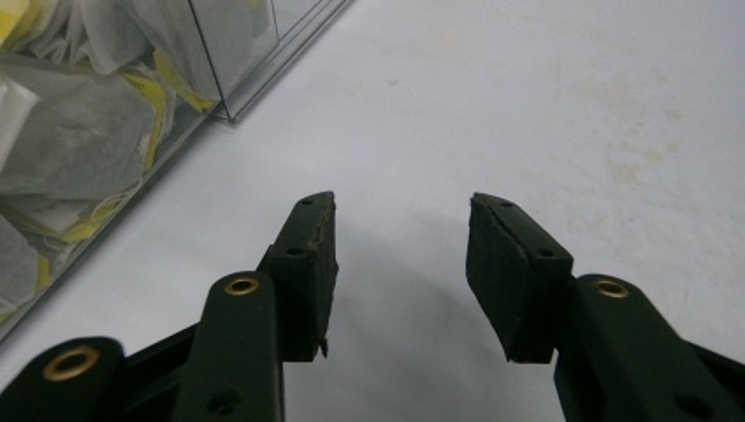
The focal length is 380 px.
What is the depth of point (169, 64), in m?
0.127
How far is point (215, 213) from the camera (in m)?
0.131
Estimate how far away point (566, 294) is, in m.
0.067
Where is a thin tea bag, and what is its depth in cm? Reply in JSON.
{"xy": [76, 159], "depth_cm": 10.6}
